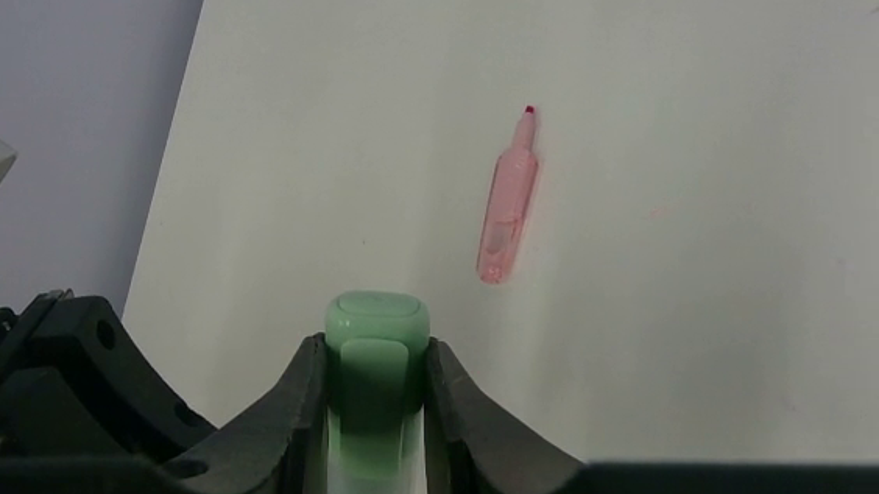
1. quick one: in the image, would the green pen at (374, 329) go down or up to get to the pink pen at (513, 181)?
up
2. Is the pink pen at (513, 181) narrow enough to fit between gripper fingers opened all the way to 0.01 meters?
no
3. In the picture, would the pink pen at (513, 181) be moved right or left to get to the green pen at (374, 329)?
left
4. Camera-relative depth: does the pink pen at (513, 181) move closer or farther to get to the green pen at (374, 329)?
closer
